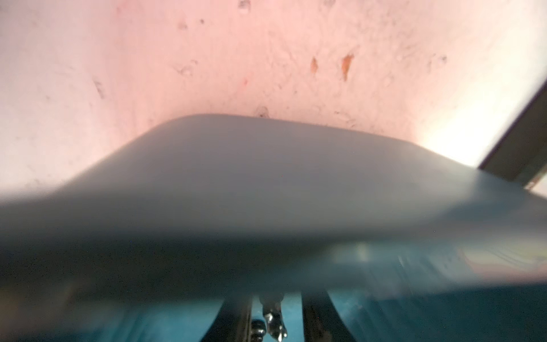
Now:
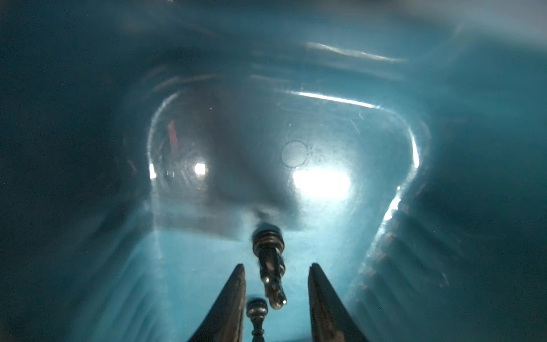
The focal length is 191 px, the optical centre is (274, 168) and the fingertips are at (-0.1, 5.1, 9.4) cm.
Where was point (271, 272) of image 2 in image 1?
[273, 310]
